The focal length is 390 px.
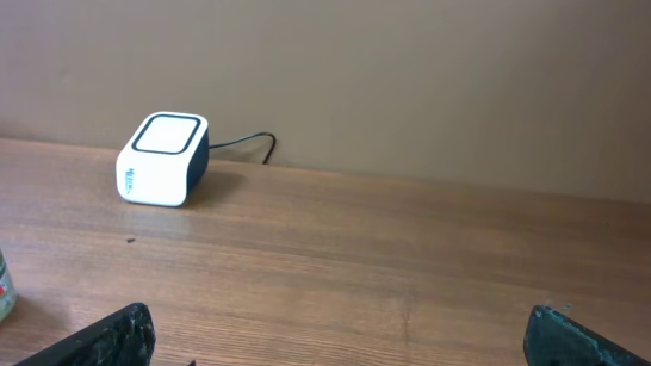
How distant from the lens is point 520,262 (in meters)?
0.443

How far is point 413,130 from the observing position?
0.603 m

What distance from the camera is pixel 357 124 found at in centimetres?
60.7

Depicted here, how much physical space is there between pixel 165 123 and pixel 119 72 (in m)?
0.152

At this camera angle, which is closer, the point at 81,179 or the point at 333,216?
the point at 333,216

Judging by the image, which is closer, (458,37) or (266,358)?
(266,358)

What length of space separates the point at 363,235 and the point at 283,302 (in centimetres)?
14.7

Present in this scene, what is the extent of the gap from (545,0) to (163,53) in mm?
551

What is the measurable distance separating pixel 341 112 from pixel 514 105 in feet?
0.863

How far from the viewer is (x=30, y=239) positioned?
1.368ft

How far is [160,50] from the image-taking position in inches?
23.03

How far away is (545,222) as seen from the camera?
0.535m

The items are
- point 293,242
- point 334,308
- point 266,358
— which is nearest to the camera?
point 266,358

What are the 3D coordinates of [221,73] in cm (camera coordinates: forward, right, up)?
(59.2, -15.8, 16.7)

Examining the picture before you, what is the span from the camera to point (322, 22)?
0.548 metres

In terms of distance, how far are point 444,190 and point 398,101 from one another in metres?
0.157

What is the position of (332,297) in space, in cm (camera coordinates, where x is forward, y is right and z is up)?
(36.8, 0.7, -10.9)

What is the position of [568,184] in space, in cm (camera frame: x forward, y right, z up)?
(61.8, 40.0, -0.2)

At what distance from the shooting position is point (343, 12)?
54.0 cm

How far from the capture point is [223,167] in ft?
2.024

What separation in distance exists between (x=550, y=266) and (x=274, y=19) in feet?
1.587

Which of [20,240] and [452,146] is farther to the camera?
[452,146]

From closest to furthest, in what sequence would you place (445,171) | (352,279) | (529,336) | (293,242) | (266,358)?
1. (529,336)
2. (266,358)
3. (352,279)
4. (293,242)
5. (445,171)
